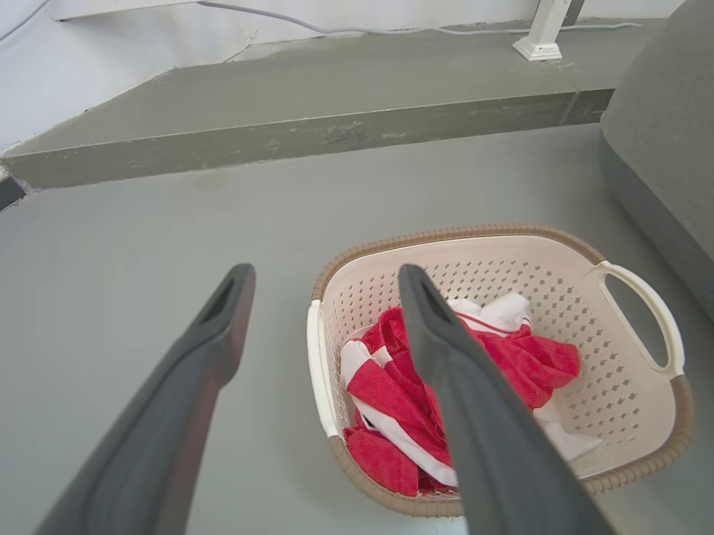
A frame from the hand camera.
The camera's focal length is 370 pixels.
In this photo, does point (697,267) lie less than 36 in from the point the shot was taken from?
yep
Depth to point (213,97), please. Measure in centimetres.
63.1 cm
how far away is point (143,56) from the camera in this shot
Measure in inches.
24.8 in
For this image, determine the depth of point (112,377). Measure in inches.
16.0 in
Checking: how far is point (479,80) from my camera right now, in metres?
0.692 m
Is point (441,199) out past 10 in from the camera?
yep
